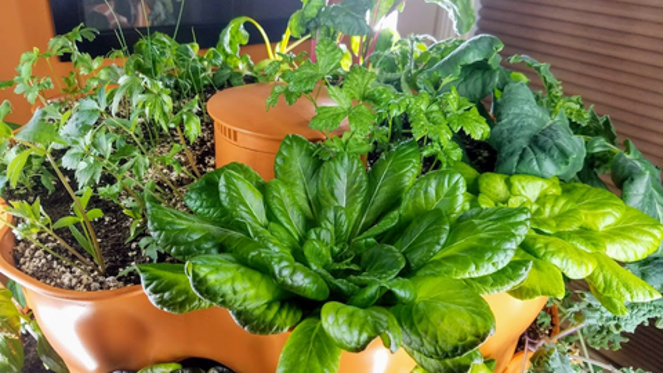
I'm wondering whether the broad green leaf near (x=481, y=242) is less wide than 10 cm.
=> Yes
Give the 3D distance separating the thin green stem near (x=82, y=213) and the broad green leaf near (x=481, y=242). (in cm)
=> 42.9 cm
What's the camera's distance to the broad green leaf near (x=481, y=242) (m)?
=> 0.644 m
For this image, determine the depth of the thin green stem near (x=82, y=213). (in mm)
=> 720 mm
